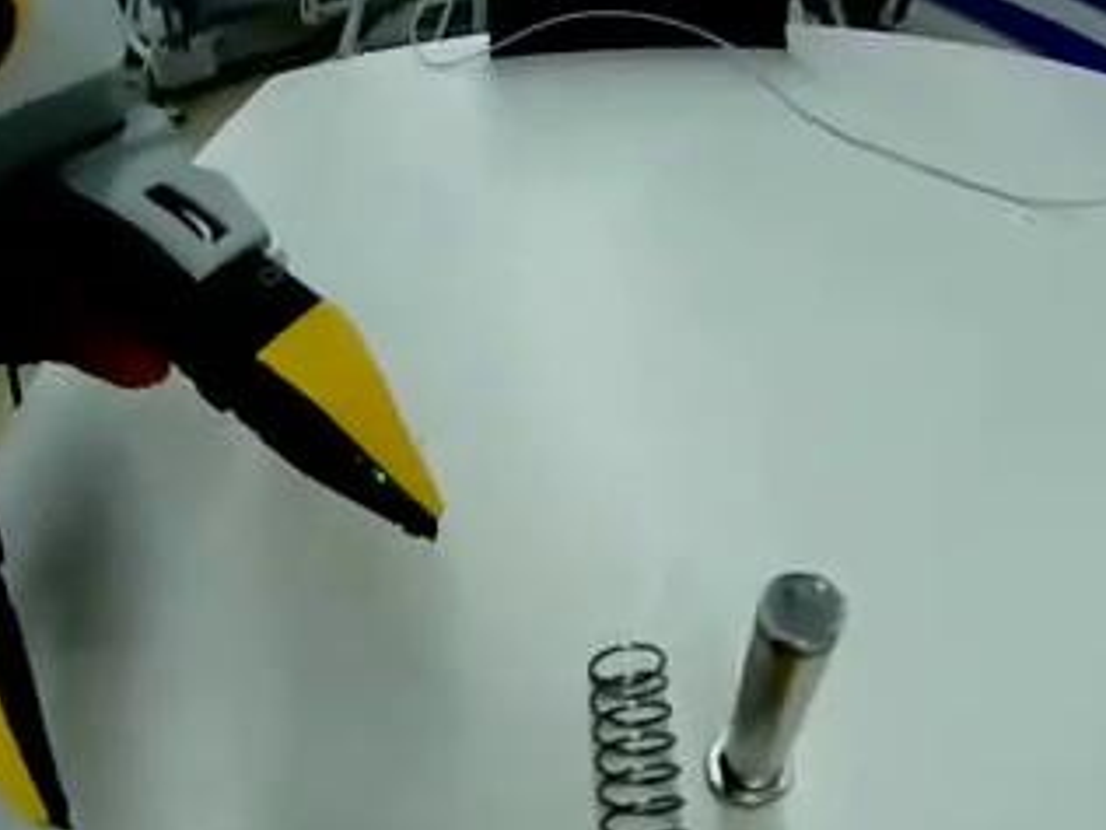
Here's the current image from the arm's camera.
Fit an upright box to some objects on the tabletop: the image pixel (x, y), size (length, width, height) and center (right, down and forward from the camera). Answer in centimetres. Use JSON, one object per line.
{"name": "silver metal pin", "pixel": [799, 618], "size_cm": [1.2, 1.2, 5.9], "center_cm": [3.3, 4.6, 10.3]}

